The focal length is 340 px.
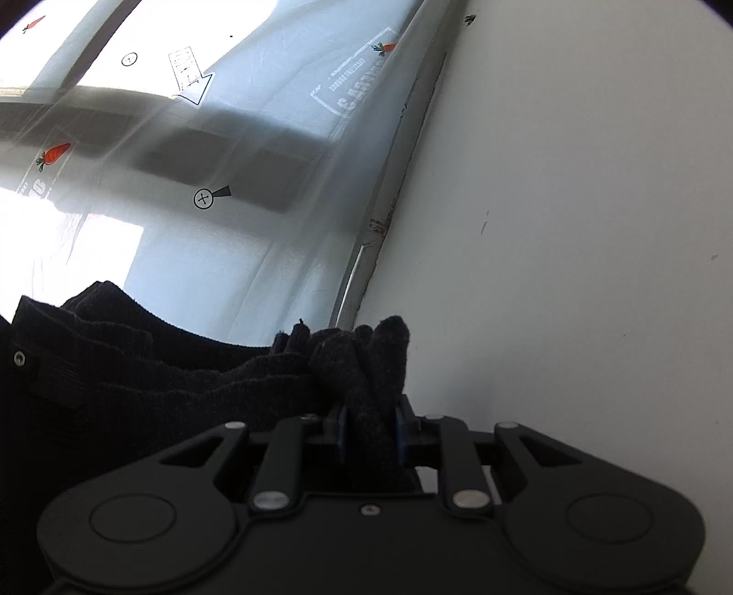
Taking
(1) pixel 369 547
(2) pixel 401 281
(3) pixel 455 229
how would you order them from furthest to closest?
1. (2) pixel 401 281
2. (3) pixel 455 229
3. (1) pixel 369 547

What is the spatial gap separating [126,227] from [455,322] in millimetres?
448

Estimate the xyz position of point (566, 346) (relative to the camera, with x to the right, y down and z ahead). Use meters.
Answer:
(0.090, 0.013, 0.143)

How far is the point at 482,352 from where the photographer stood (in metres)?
0.207

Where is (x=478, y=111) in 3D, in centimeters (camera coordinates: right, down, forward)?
(10.5, -21.1, 29.1)

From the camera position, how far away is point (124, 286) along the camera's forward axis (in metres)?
0.388

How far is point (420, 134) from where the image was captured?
0.462m

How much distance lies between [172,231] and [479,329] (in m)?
0.411

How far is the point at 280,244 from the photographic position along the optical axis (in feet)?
1.462

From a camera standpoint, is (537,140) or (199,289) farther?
(199,289)

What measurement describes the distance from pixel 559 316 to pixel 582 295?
1.7 centimetres

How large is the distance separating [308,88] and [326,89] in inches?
1.14

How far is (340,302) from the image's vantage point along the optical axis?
0.483m

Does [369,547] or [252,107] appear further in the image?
[252,107]

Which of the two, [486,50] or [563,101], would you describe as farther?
[486,50]

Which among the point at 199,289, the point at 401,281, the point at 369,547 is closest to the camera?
the point at 369,547

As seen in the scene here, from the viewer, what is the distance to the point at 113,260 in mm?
377

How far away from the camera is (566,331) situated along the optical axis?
14.5 centimetres

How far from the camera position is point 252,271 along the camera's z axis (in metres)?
0.438

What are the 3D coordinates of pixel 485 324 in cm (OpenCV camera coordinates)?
(7.1, 0.4, 21.1)

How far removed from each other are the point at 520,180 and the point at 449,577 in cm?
23.1

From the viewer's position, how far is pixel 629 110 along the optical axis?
0.381ft

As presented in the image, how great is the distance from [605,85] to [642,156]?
0.222ft
